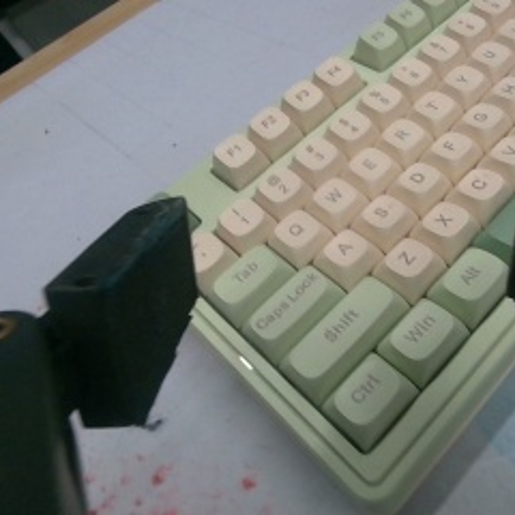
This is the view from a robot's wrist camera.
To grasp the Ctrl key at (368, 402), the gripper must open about 2.1 centimeters.
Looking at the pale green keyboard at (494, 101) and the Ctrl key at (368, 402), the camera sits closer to the Ctrl key.
